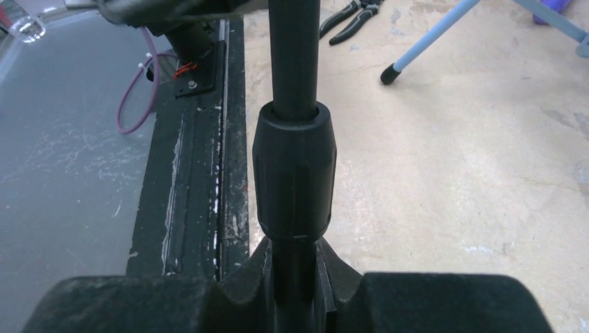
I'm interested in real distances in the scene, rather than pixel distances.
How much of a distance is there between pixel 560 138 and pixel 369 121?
8.22 inches

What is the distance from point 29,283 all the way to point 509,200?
56.7cm

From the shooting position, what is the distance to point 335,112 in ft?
1.360

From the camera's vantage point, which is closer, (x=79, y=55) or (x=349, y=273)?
(x=349, y=273)

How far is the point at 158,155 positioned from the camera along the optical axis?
43.6cm

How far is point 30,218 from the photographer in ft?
1.396

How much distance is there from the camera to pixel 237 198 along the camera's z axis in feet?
1.261

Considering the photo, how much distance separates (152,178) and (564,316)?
0.471m

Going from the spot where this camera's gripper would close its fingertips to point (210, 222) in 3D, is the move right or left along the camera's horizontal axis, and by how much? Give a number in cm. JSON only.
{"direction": "left", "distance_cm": 10.7}

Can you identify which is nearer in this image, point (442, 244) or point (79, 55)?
point (442, 244)

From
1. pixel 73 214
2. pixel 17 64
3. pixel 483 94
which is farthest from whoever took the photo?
pixel 17 64

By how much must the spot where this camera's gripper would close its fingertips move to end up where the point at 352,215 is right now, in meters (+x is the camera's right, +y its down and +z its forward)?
(0.061, 0.014, 0.189)

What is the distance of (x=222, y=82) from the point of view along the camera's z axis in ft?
1.631

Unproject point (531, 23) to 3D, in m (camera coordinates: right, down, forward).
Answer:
(0.325, -0.206, 0.418)

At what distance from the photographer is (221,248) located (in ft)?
1.158

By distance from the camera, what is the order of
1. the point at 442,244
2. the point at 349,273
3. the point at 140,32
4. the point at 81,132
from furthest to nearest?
the point at 140,32 > the point at 81,132 > the point at 442,244 > the point at 349,273

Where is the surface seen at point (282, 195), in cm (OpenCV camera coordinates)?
(-0.5, 0.7, 8.7)

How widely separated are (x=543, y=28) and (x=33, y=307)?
745mm

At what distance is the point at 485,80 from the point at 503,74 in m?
0.024

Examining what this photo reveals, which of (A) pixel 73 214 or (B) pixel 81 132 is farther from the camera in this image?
(B) pixel 81 132

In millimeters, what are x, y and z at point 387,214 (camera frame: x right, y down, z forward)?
(95, 48, 328)

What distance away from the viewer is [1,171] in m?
0.490

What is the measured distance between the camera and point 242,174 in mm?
400

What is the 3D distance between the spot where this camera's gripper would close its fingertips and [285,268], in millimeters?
40

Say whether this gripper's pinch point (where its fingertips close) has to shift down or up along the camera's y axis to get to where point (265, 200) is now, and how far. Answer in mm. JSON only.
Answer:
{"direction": "up", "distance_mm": 27}

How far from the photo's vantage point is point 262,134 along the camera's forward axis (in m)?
0.082

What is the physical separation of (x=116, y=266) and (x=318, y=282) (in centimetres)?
36.7
